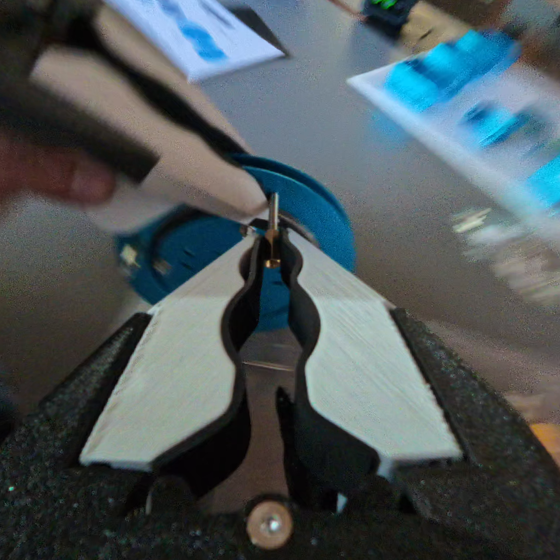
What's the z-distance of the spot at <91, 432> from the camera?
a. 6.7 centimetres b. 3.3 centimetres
a.

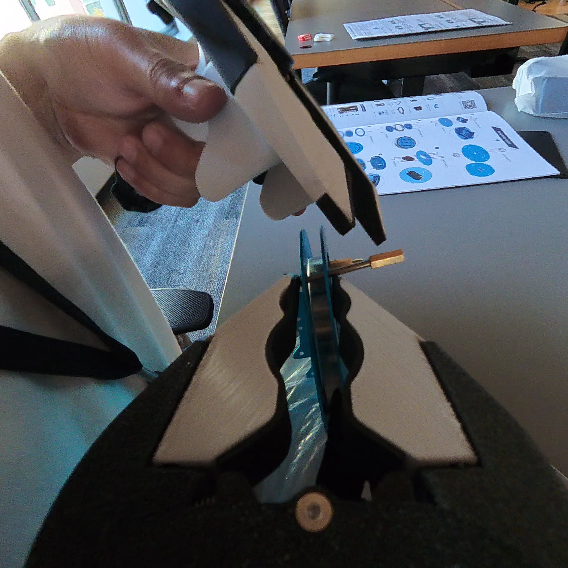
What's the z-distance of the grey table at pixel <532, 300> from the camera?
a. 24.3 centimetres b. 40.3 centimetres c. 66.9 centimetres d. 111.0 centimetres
a.

